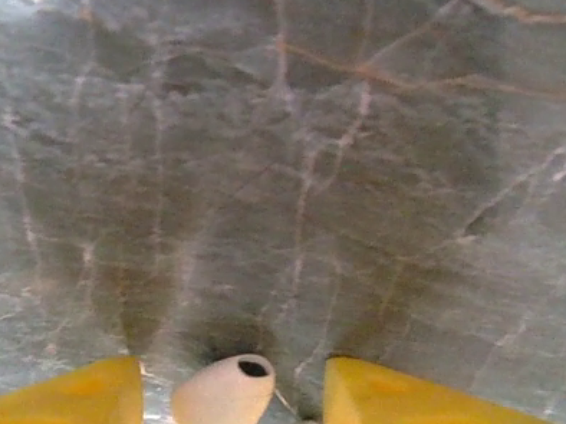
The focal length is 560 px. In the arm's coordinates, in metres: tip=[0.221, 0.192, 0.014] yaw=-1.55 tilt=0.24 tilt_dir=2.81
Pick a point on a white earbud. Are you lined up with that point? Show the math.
White earbud: at (219, 406)
Spot straight below the gripper: (235, 383)
Gap right in the image ≈ -0.002 m
Gap up in the image ≈ 0.009 m (measured in the arm's xy plane; from this camera angle, the point appears below the landing spot)
Image right, in the arm's axes = (cos(yaw), sin(yaw)) = (cos(-1.55), sin(-1.55)) = (0.021, -1.000)
Image up, in the arm's axes = (-sin(yaw), cos(yaw)) = (1.000, 0.021)
Move = gap right × image right + gap up × image up = -0.002 × (0.021, -1.000) + 0.009 × (1.000, 0.021) = (0.009, 0.002) m
Target = tip + move = (0.221, 0.192) + (0.009, 0.002) = (0.230, 0.194) m
Length of the move = √(0.009² + 0.002²) = 0.009 m
Lined up (within 0.02 m)? 0.009 < 0.02, so yes
